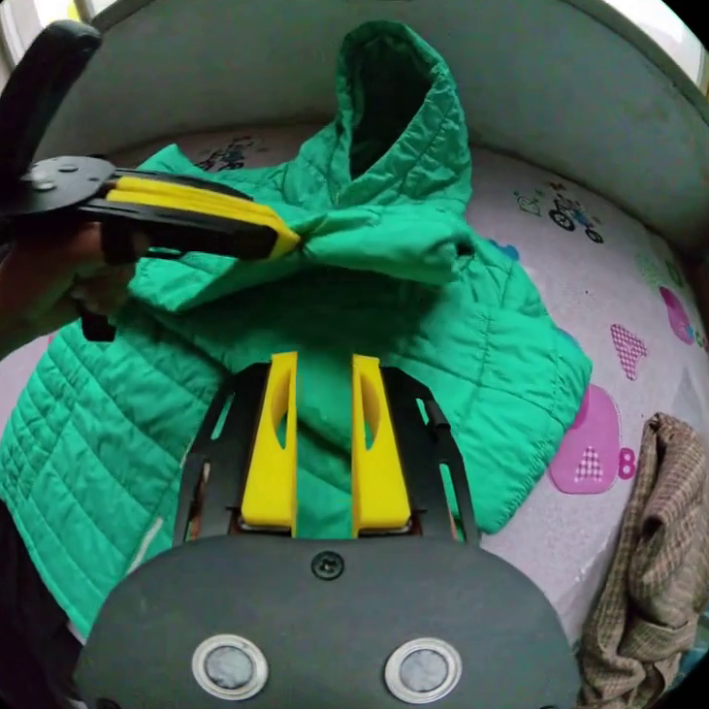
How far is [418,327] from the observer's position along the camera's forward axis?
0.658 ft

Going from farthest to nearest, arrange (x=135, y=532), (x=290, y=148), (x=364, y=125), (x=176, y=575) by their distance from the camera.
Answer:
(x=290, y=148) → (x=364, y=125) → (x=135, y=532) → (x=176, y=575)

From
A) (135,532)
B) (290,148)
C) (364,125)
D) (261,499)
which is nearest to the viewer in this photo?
(261,499)

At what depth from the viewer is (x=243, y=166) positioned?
1.185 ft

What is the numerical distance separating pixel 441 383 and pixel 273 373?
126 millimetres

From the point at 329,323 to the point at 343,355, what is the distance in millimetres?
29

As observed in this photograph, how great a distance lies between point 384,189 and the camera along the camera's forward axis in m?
0.229

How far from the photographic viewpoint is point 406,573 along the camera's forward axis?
0.043m

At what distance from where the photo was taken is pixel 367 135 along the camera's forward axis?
279mm

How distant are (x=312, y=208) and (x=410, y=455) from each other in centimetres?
26.1

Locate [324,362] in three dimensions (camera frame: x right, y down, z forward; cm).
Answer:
(-2.1, 0.5, 19.0)

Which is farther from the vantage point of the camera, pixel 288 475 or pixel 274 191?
pixel 274 191

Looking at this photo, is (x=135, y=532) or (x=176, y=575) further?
(x=135, y=532)

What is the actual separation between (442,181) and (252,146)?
0.386m

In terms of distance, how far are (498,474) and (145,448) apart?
0.247 m

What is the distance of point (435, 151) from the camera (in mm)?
211

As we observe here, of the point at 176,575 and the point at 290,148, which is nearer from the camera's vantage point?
the point at 176,575

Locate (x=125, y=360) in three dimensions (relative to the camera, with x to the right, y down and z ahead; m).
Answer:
(-0.199, 0.006, 0.185)

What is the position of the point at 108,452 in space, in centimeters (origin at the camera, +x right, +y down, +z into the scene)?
(-19.4, 8.0, 15.2)

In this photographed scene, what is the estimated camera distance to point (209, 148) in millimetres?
408

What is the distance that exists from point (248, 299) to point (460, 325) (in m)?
0.171

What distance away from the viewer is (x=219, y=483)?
60 mm

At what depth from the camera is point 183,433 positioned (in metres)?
0.167
